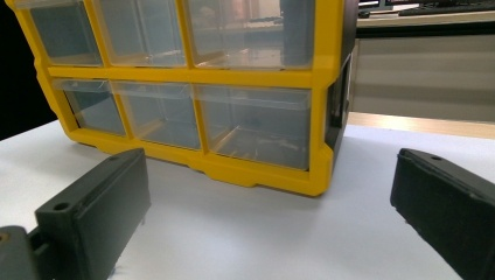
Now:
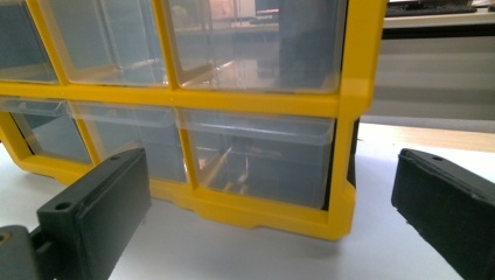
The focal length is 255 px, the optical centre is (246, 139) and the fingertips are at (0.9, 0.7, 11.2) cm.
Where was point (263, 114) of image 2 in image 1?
[258, 87]
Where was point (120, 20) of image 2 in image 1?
[152, 17]
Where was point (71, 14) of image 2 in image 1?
[115, 12]
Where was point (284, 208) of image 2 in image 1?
[276, 169]
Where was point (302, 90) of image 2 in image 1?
[287, 67]
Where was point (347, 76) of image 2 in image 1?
[317, 54]
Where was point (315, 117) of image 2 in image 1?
[297, 88]
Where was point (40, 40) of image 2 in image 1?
[91, 32]
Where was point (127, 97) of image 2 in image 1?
[154, 76]
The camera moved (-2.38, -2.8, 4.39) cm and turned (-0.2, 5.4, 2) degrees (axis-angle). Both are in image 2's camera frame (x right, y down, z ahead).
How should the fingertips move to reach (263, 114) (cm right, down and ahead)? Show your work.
Match in image 1: (258, 87)
Lens distortion: small
Corrected for the turn = (258, 87) rotated by (0.2, -5.4, -2) degrees = (232, 86)
Parallax in x = 232 - 263 = -31 px
Pixels from centre = 232 - 246 = -14 px
Depth = (focal length * move right - pixels from centre * move ahead) / parallax = (255 * (-2.38) - (-14) * 4.39) / (-31) = (-606.9 - (-61.46)) / (-31) = -545.44 / (-31) = 17.6 cm
Right of the camera = (x - centre x) * depth / focal length = (263 - 246) * 17.6 / 255 = 1.2 cm
Down from the camera = (y - centre y) * depth / focal length = (114 - 139) * 17.6 / 255 = -1.7 cm
From the fingertips = (right, down, depth) - fingertips = (1.2, -1.7, 17.6) - (0.9, 0.7, 11.2) = (0.3, -2.4, 6.4) cm
Between the fingers? no
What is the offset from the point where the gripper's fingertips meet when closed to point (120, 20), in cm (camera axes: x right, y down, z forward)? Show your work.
Match in image 1: (152, 17)
Lens distortion: small
Corrected for the turn = (152, 17) rotated by (0.2, -5.4, -2) degrees = (119, 15)
Parallax in y = 15 - 20 = -5 px, too small to triangulate
Estimated depth: about 18.1 cm
Right of the camera: about -9.1 cm
Down from the camera: about -8.6 cm
From the fingertips = (right, down, depth) - fingertips = (-9.1, -8.6, 18.1) - (0.9, 0.7, 11.2) = (-10.0, -9.3, 6.9) cm
Between the fingers? no
